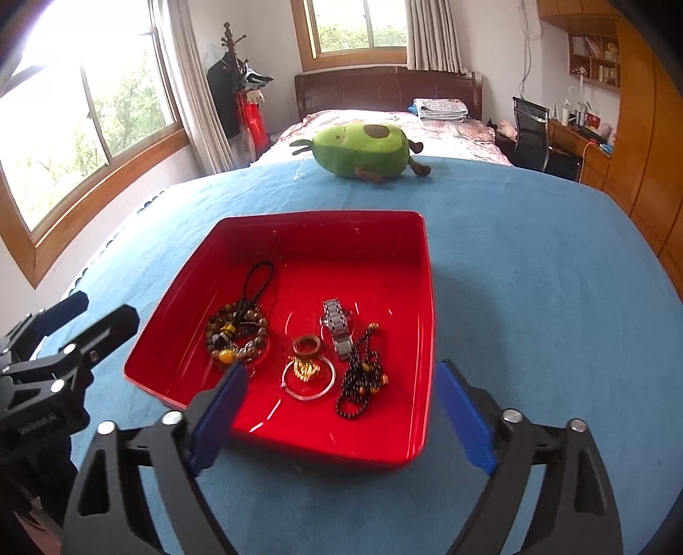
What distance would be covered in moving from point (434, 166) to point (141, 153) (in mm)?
1704

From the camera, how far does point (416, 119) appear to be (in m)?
1.733

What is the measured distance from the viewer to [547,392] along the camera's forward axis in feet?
0.565

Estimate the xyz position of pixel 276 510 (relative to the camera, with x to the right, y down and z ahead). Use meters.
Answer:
(-0.050, 0.170, 0.146)

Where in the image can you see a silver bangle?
(310, 380)

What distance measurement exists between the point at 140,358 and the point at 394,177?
48.0 centimetres

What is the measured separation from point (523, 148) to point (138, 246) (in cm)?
249.4

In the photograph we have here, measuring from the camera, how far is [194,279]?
269 mm

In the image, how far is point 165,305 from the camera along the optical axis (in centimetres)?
22.5

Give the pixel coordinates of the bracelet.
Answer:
[237, 333]

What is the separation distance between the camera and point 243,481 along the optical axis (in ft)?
0.534

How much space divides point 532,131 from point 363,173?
6.609 feet

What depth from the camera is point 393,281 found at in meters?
0.286

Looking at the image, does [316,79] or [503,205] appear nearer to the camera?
[503,205]

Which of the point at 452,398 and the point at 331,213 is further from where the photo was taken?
the point at 331,213

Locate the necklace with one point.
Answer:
(362, 376)

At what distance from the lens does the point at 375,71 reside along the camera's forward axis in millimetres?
1785

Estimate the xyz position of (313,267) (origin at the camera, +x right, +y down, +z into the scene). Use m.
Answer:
(-0.034, -0.029, 0.318)

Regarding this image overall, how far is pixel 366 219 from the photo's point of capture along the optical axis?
273mm

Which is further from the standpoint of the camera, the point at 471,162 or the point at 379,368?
the point at 471,162
